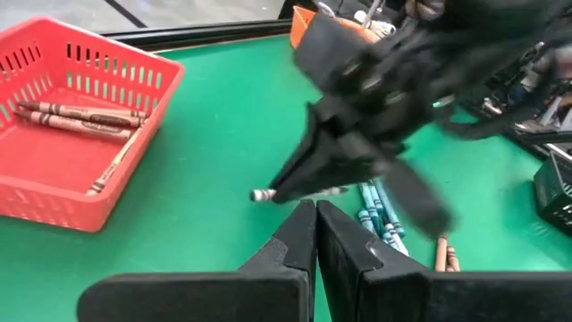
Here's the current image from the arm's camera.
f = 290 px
Query: In terms of distance from the camera, by what margin does the spot at pixel (281, 72) exceed the spot at pixel (179, 184) (centimeters)? Number only.
Result: 21.8
Query: Please give distance of the spot at pixel (179, 184) from the spot at pixel (479, 217). Answer in centimeters. Number only.
Result: 36.3
Query: Tell me how far into the scene the spot at pixel (53, 188) sits, measured from the camera. Answer in centimeters. Number only.
Result: 14.7
Query: How far is the spot at pixel (211, 62) away from the spot at pixel (53, 188) (centimeters)? Number only.
Result: 29.5
Query: For this image, determine the depth of the spot at pixel (489, 241). Answer in centimeters. Number only.
Result: 33.8
Query: Tell me how far into the scene the spot at pixel (479, 217) sits, measured from the camera. Answer in centimeters. Number only.
Result: 36.7
Query: The spot at pixel (211, 62) nearer to the lens than the spot at pixel (263, 237)?
Result: no
